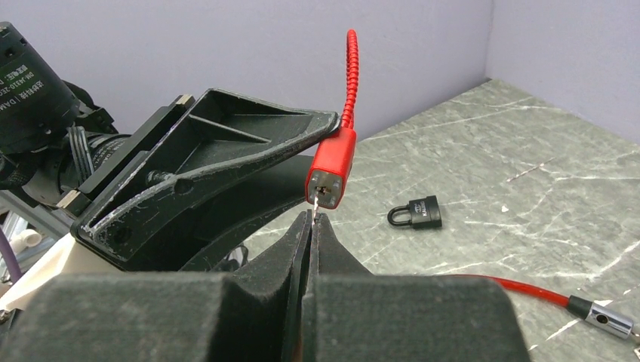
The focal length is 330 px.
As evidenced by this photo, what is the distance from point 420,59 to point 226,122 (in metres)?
0.66

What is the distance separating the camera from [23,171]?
0.671 ft

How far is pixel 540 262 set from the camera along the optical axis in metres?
0.47

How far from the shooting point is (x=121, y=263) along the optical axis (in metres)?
0.16

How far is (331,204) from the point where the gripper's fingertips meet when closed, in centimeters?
2.2

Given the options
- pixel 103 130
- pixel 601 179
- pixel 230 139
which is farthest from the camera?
pixel 601 179

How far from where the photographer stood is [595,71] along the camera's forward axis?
0.58 metres

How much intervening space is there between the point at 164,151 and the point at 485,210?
0.53 meters

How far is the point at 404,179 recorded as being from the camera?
2.129 feet

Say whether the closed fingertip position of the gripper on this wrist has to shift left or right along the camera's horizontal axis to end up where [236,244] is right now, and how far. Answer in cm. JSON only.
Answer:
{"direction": "left", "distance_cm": 4.6}

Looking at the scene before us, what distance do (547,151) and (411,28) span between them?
0.36 meters

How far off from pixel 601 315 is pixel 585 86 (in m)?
0.44

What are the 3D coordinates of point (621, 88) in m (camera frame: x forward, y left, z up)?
(0.558, -0.509, 0.157)

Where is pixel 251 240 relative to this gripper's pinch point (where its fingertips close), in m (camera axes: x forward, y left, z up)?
(0.489, 0.139, -0.100)

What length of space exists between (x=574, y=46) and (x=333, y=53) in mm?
450

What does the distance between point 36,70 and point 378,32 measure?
23.65 inches

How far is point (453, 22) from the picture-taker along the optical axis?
716 mm

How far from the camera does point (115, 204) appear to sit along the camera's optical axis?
145 mm

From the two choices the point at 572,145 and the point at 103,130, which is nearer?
the point at 103,130

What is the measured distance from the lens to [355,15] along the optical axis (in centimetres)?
62.3

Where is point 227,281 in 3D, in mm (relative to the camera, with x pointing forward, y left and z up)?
(35, 11, -11)

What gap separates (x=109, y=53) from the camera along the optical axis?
0.51 metres

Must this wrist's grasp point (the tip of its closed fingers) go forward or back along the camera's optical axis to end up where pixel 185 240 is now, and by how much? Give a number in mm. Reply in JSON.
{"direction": "forward", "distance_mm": 31}

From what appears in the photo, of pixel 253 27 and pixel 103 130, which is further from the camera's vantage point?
pixel 253 27

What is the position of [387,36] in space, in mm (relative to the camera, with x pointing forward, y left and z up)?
(674, -127, 295)

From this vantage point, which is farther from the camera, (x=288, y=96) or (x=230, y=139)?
(x=288, y=96)

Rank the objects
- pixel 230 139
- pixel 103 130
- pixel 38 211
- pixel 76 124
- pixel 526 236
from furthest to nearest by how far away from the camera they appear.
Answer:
pixel 38 211 → pixel 526 236 → pixel 103 130 → pixel 76 124 → pixel 230 139
